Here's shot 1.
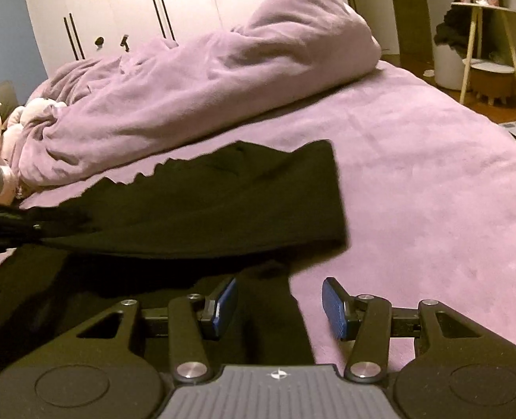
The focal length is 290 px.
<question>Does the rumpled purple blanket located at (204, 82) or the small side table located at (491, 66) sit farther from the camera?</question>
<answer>the small side table</answer>
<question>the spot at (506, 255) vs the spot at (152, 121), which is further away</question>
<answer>Probably the spot at (152, 121).</answer>
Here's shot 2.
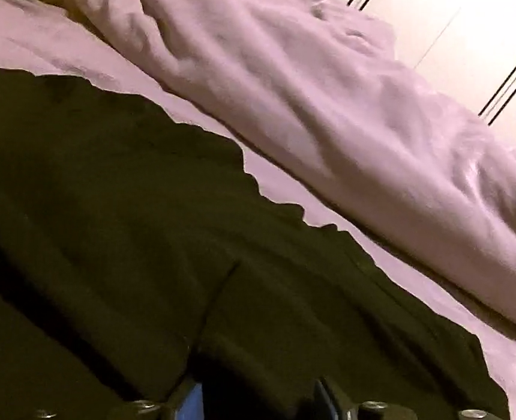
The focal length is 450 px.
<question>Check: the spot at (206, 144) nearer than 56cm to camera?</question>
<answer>Yes</answer>
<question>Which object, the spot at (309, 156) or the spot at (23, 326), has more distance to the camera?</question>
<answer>It would be the spot at (309, 156).</answer>
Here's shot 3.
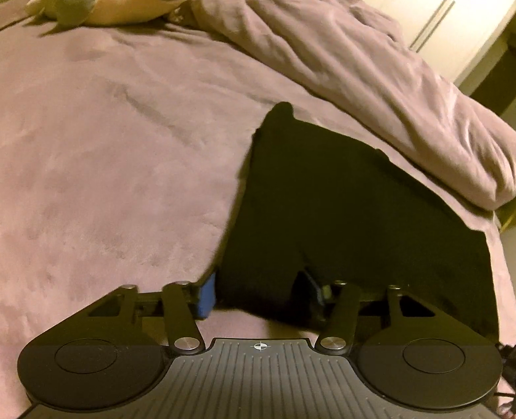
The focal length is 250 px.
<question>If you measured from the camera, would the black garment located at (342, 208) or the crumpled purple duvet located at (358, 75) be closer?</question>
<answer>The black garment is in front.</answer>
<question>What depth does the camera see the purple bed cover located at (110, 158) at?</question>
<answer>18.0cm.</answer>
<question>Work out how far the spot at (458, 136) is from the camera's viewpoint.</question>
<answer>Maybe 39.3cm.</answer>
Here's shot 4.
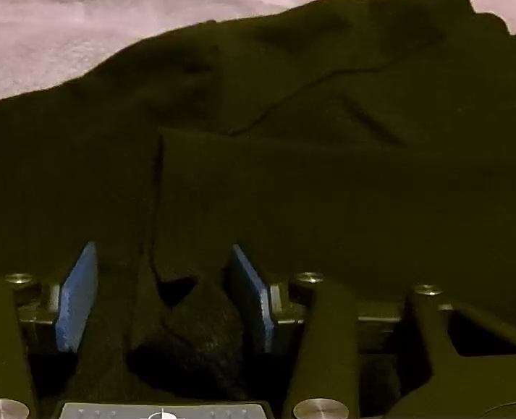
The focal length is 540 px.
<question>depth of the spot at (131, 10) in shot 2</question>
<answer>55.3cm, roughly.</answer>
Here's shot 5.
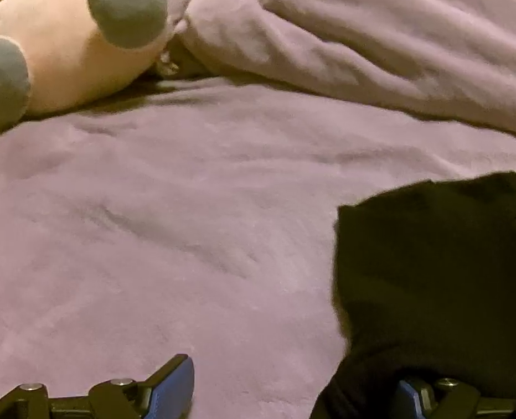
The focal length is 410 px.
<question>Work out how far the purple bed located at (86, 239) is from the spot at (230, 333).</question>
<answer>12.9cm or so.</answer>
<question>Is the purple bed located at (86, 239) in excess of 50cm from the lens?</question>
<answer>No</answer>
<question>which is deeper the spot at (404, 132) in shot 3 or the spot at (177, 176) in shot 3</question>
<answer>The more distant is the spot at (404, 132) in shot 3.</answer>
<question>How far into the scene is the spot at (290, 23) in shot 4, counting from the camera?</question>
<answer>I'd estimate 21.6cm.</answer>
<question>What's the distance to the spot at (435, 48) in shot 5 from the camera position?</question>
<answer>It's about 38.3cm away.</answer>
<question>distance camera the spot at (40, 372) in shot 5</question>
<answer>Its depth is about 17.4cm.</answer>
